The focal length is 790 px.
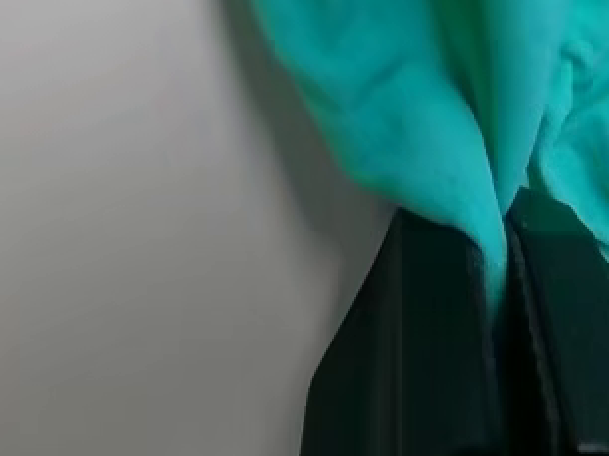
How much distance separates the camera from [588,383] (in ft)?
0.207

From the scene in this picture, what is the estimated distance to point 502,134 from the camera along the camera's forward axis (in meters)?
0.079

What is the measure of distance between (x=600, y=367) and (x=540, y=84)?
30mm

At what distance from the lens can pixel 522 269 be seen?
2.80 inches

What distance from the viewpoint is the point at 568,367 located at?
0.064m

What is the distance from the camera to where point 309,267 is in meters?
0.098

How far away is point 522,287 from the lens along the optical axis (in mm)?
70

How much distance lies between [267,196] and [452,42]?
1.15 inches

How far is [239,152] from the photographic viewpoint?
0.306 ft

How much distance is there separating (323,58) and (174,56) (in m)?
0.019

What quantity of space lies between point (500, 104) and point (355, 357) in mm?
30

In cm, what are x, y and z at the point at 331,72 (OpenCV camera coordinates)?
(0.3, -1.6, 8.0)

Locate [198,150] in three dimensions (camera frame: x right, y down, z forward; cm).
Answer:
(-1.2, -0.9, 9.2)

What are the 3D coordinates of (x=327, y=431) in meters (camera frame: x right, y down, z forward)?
(0.002, 0.016, 0.064)

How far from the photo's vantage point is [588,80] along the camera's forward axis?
0.297ft

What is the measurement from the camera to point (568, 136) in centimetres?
9.3
